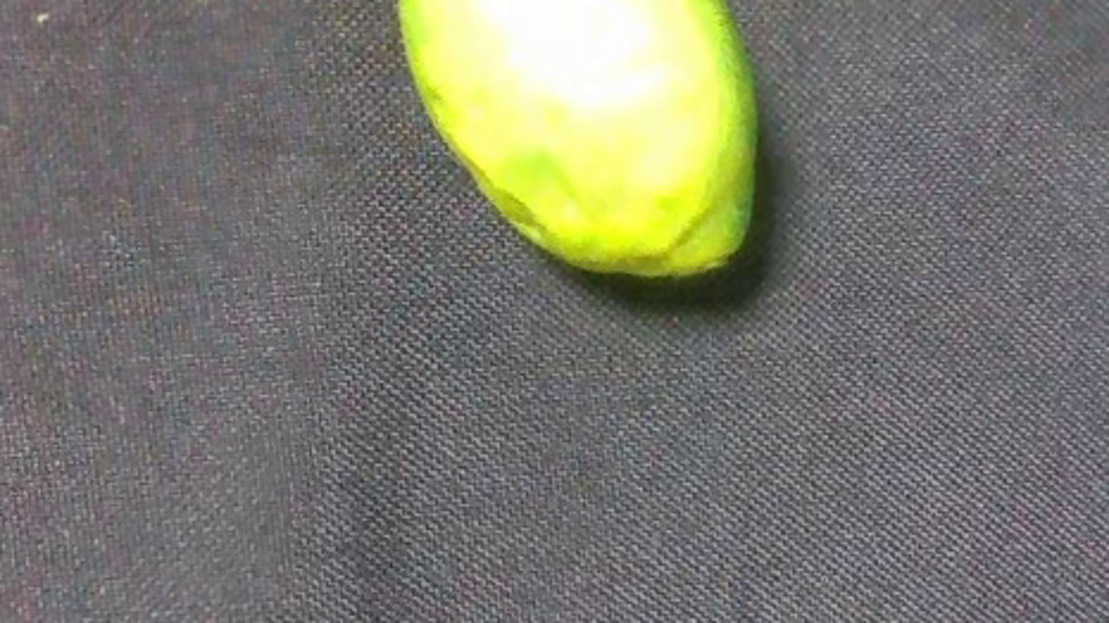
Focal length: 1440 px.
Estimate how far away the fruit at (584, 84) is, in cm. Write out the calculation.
Actual span ≈ 6.5 cm
Edges: (415, 84), (753, 84)
Span in the image = 753 − 415 = 338 px
Depth = focal length × actual span / span in the image = 1440 × 6.5 / 338 = 27.7 cm
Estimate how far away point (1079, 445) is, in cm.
33.9
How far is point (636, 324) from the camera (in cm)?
32.5
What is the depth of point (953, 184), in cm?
33.5
